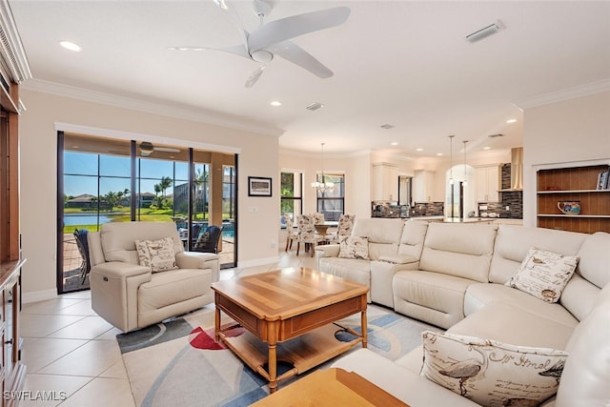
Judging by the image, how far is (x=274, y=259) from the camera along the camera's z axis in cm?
582

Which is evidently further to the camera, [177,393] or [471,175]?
[471,175]

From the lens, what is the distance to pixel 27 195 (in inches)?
138

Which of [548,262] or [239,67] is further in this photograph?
[239,67]

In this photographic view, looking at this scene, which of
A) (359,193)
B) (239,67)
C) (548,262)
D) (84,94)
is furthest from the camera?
(359,193)

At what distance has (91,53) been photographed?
9.42 feet

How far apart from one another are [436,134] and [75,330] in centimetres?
698

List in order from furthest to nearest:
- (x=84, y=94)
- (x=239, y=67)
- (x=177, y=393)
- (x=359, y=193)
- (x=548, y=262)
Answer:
(x=359, y=193) → (x=84, y=94) → (x=239, y=67) → (x=548, y=262) → (x=177, y=393)

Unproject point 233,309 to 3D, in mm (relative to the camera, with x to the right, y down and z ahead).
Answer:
(-585, 859, 2266)

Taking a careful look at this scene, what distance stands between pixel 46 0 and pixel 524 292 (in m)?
4.46

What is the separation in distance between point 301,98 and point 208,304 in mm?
3091

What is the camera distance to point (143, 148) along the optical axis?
14.8 ft

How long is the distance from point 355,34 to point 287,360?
279 cm

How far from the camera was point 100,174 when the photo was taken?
4.24 m

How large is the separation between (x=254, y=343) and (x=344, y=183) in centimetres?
682

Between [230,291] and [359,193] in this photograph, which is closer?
[230,291]

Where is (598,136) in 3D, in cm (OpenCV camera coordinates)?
(379, -86, 361)

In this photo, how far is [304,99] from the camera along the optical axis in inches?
164

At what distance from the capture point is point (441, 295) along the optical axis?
2662mm

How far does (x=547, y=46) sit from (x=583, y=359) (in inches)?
128

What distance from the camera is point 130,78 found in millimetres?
3467

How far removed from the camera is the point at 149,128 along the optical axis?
4.39m

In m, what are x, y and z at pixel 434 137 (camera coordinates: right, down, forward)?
(3.08, -1.57, 6.66)
